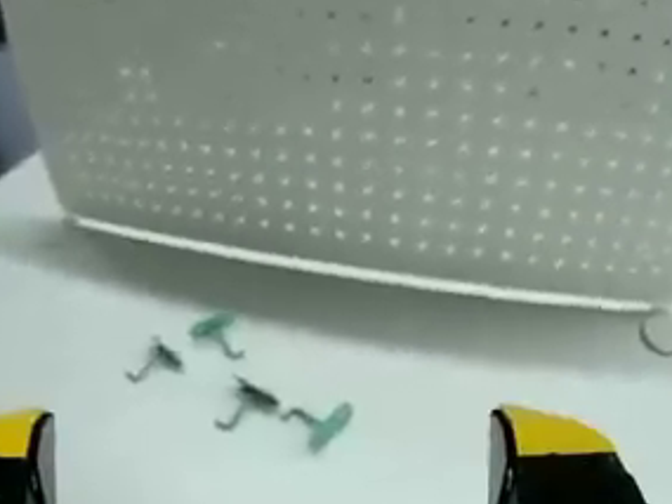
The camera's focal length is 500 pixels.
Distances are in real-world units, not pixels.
[request] Checking: how far is pixel (347, 22) from pixel (189, 104)? Tell me briefly.
[reply] 169 mm or so.
[request] Taking 1000 mm as the threshold, is pixel (340, 314) beyond it from the camera?
[reply] No.
[request] What is the distance between the camera and pixel (336, 199)? Tell me briefly.
[reply] It's about 449 mm away.
[request] How much distance separates the camera from pixel (545, 255)? Tell me briefly.
[reply] Roughly 427 mm from the viewpoint.
[request] What's the camera depth reading for pixel (189, 104)? Tell me briefly.
[reply] That's 424 mm.
[request] Tell me whether pixel (10, 60) is closer to the camera than pixel (364, 224).
[reply] No.
[request] Pixel (347, 22) is how far from the camera? Tell me briefly.
[reply] Maybe 343 mm.
